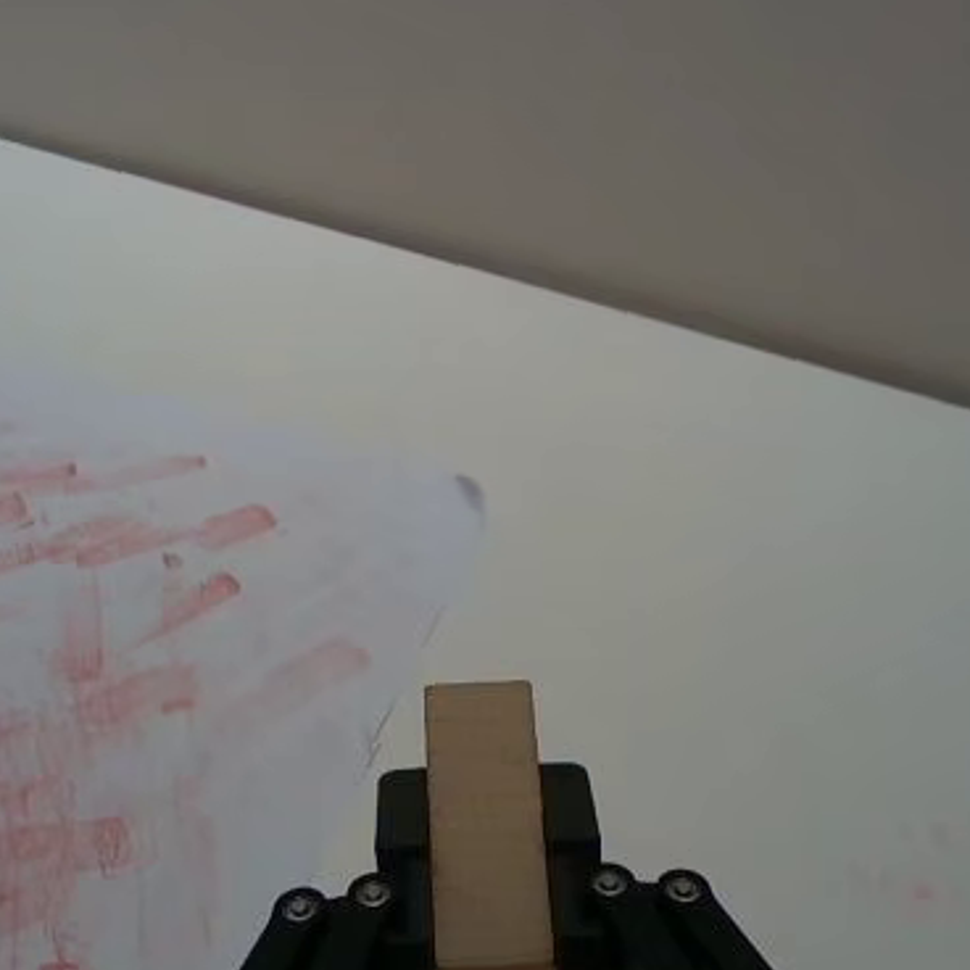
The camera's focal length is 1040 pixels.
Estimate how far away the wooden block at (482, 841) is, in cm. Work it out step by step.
Real span ≈ 1.7 cm
Edges: (428, 843), (544, 839)
Apparent span = √((544 - 428)² + (843 - 839)²) = 116 px
Distance = focal length · real span / apparent span = 1040 · 1.7 / 116 = 15.2 cm
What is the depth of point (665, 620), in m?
0.26
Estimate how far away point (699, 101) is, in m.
0.29
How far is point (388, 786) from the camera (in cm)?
16.0
